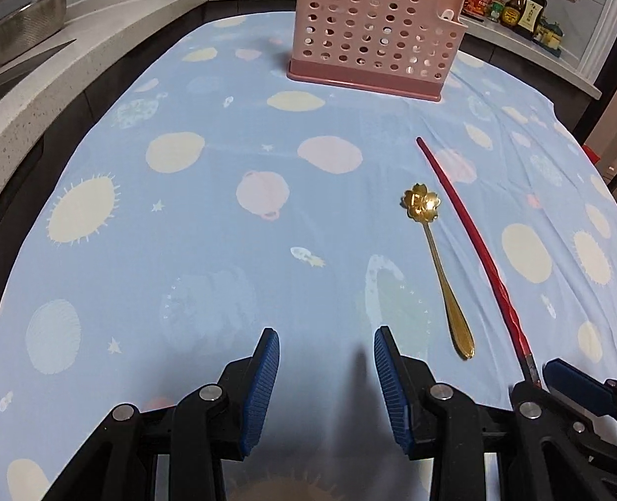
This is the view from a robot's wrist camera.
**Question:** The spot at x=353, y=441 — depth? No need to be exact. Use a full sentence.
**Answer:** The depth of the spot at x=353, y=441 is 0.12 meters.

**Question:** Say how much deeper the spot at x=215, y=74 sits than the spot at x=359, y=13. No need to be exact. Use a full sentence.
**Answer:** The depth gap between the spot at x=359, y=13 and the farther spot at x=215, y=74 is 0.06 meters.

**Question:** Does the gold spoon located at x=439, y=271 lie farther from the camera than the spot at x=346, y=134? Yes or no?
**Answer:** No.

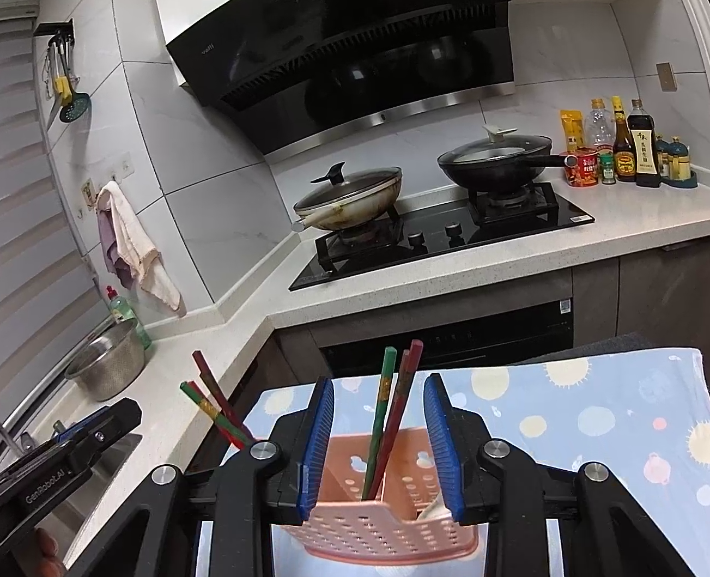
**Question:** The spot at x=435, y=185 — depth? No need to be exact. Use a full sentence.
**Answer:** The depth of the spot at x=435, y=185 is 1.12 meters.

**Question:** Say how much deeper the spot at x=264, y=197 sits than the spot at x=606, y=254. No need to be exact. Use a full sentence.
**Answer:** The depth gap between the spot at x=606, y=254 and the farther spot at x=264, y=197 is 0.60 meters.

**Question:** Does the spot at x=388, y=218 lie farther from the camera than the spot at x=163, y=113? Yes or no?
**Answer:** Yes.

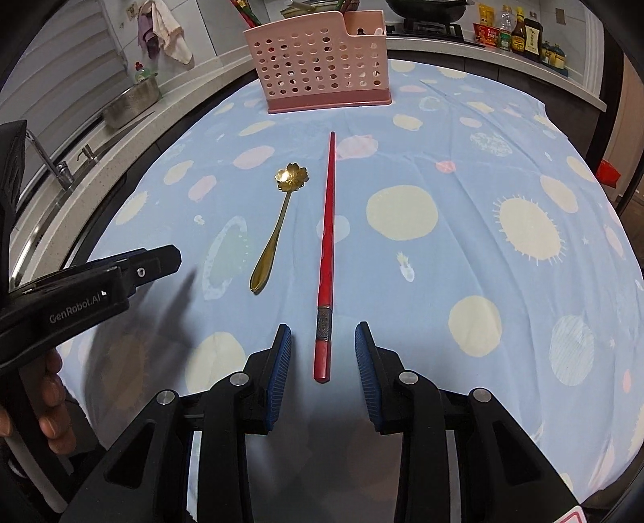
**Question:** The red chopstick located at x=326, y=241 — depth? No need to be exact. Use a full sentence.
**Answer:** The depth of the red chopstick located at x=326, y=241 is 0.16 meters.

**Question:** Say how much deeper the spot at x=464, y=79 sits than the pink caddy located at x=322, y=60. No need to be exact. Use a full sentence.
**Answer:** The depth gap between the pink caddy located at x=322, y=60 and the farther spot at x=464, y=79 is 0.09 meters.

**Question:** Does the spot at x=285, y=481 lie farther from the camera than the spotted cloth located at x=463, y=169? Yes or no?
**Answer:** No.

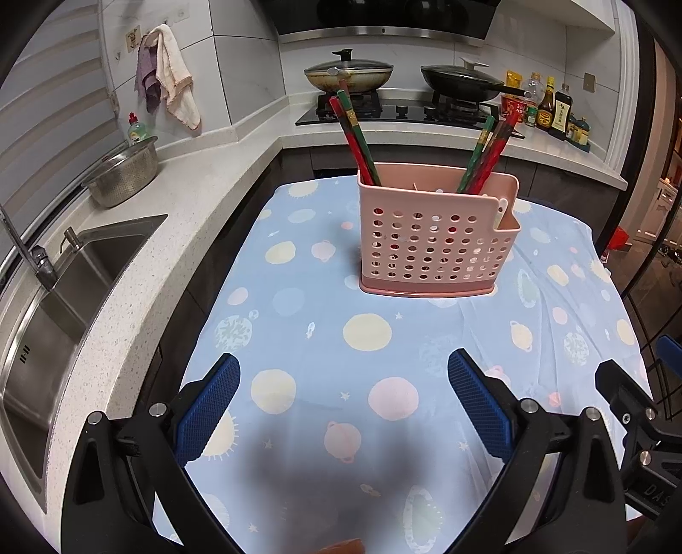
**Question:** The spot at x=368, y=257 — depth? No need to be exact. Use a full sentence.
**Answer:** The depth of the spot at x=368, y=257 is 0.29 meters.

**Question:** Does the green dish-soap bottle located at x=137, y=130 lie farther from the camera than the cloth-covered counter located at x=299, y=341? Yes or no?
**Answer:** Yes.

